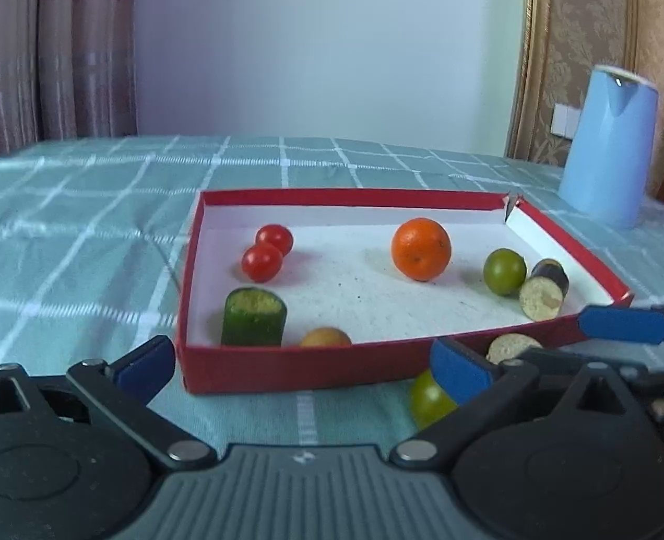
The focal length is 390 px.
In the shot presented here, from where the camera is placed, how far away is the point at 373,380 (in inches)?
7.47

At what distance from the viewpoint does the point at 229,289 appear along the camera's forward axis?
24.8 centimetres

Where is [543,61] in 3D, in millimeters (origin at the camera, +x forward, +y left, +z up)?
(832, -588, 548)

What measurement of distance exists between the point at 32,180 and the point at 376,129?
961 mm

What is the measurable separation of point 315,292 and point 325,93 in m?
0.99

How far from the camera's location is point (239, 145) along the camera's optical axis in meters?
0.56

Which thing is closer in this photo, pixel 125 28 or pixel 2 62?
pixel 2 62

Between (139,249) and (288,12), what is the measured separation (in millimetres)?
1011

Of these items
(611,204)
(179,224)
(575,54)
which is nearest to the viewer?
(179,224)

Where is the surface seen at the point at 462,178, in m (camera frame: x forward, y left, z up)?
(0.530, -0.190, 0.129)

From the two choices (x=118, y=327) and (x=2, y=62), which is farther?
(x=2, y=62)

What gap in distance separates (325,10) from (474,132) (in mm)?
576

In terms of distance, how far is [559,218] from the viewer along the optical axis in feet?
1.50

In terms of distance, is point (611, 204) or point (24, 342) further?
point (611, 204)

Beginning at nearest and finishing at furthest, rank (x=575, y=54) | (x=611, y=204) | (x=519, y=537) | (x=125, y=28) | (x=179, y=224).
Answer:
1. (x=519, y=537)
2. (x=179, y=224)
3. (x=611, y=204)
4. (x=575, y=54)
5. (x=125, y=28)

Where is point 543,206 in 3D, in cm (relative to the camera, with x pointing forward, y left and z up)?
(48.9, -30.1, 8.5)

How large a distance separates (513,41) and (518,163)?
0.53 m

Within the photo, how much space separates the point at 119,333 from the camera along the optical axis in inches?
7.84

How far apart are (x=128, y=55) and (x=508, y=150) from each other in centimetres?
124.0

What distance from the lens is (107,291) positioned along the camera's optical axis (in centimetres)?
22.9

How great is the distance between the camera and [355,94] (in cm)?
107.6

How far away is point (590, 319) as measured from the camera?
0.18 metres

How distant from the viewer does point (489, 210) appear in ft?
1.25
